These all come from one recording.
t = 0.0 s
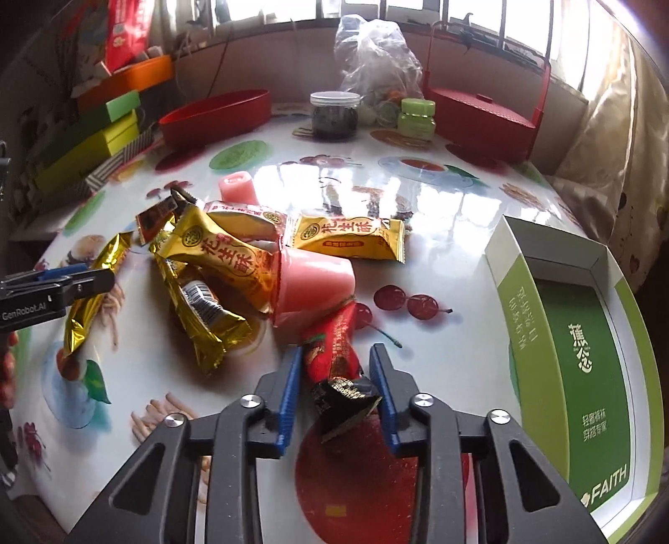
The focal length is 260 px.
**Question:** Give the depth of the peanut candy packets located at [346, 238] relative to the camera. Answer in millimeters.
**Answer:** 157 millimetres.

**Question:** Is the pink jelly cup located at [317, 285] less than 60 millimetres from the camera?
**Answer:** Nope.

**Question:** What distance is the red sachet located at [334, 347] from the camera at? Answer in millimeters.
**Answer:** 107 millimetres.

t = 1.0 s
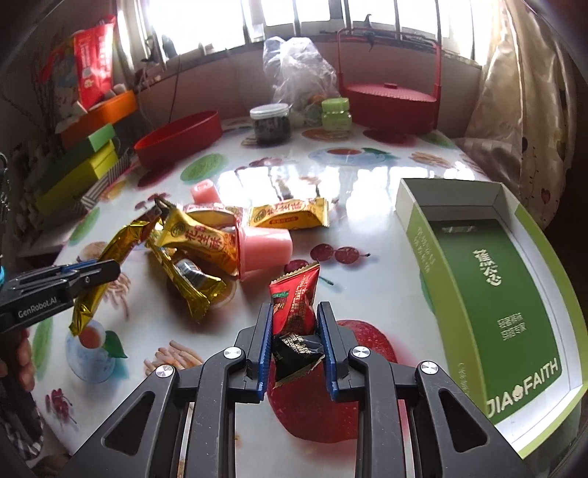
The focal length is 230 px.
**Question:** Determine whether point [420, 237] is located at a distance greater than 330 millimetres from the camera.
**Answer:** Nope.

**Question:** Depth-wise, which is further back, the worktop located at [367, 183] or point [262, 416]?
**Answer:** The worktop located at [367, 183].

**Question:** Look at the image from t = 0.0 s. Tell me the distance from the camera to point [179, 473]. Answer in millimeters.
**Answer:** 46 millimetres.

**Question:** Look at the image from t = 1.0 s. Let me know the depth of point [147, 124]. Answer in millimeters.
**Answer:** 545 millimetres.

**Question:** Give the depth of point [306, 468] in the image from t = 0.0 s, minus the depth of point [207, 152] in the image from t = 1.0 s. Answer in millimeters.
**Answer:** -290 millimetres.

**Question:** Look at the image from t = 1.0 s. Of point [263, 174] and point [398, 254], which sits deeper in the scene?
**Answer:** Point [263, 174].

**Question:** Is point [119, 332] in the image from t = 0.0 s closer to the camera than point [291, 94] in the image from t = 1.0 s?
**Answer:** Yep.

